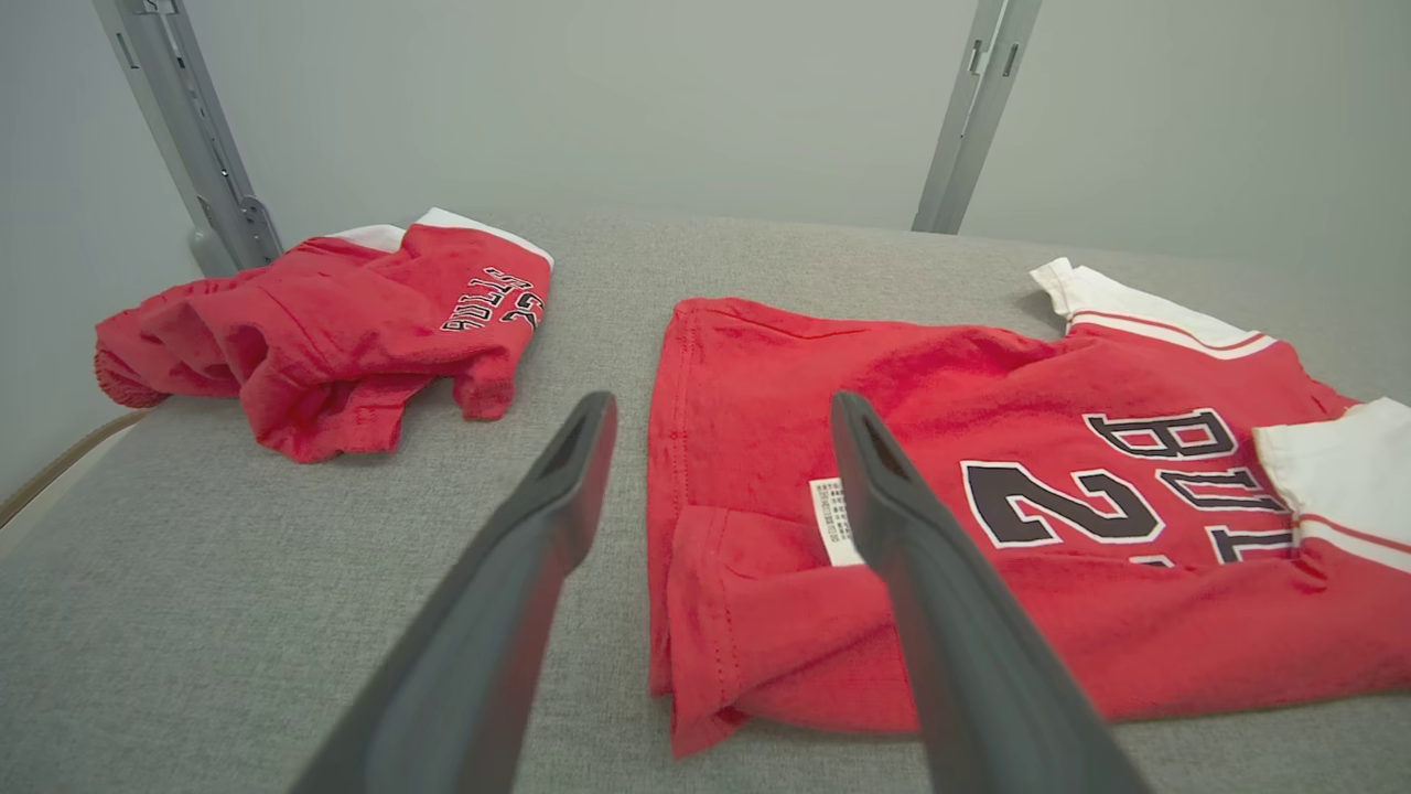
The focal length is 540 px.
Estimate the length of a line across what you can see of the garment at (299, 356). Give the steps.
Actual size ~ 24.1 cm
Opposite edges: (117, 401), (547, 296)
Size in the image = sqrt((547 - 117)**2 + (401 - 296)**2) = 443 px
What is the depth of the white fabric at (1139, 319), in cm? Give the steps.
Actual size ~ 13.1 cm
Opposite edges: (1033, 278), (1237, 357)
Size in the image = sqrt((1237 - 1033)**2 + (357 - 278)**2) = 219 px
Distance = focal length * actual size / size in the image = 540 * 13.1 / 219 = 32.3 cm
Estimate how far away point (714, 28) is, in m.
0.647
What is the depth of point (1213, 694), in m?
0.172
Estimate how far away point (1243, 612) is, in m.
0.187
